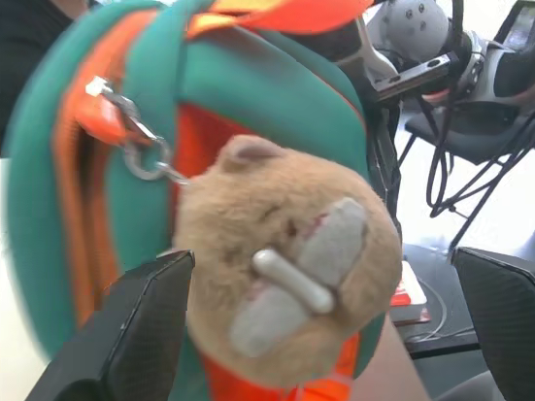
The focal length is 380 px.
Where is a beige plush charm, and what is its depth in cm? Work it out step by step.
Pixel: (292, 238)
Endpoints: (198, 347), (354, 172)
Size in the image = √((354 - 198)² + (347 - 172)²) = 234 px
Physical size ≈ 6.9 cm
Depth = focal length × physical size / size in the image = 380 × 6.9 / 234 = 11.2 cm
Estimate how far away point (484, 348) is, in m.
0.089
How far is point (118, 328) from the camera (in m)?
0.063
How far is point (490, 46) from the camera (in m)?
0.307
